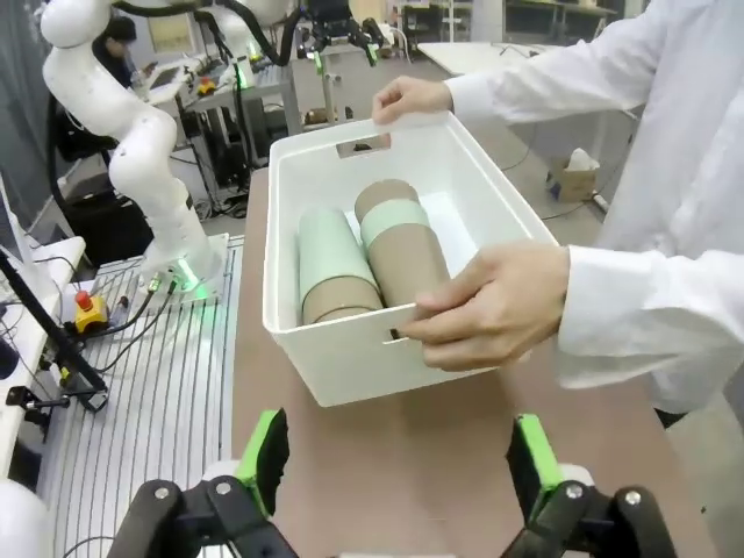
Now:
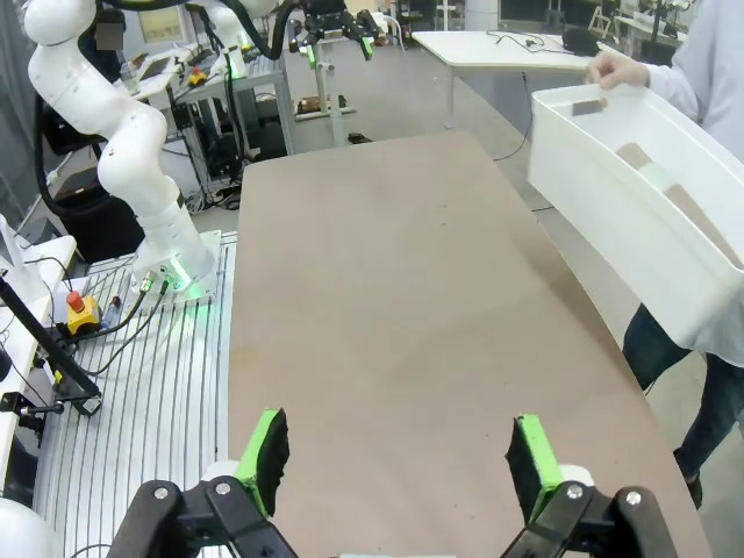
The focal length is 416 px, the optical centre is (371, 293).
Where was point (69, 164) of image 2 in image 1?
[78, 171]
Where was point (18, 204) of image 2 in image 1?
[27, 209]
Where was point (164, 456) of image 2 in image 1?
[168, 452]
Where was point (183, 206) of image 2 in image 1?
[191, 208]
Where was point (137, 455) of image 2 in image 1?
[142, 450]
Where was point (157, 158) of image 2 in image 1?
[167, 161]
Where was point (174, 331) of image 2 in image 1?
[181, 330]
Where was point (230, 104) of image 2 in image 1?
[239, 113]
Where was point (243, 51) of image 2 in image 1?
[252, 62]
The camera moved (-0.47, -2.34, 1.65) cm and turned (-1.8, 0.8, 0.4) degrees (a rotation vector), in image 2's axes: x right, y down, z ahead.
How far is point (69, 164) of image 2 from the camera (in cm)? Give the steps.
In image 1: (78, 171)
Lens distortion: too large to triangulate
Depth by eye: about 360.5 cm
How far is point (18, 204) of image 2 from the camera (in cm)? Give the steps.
In image 1: (27, 209)
Lens distortion: too large to triangulate
Depth by eye: about 293.8 cm
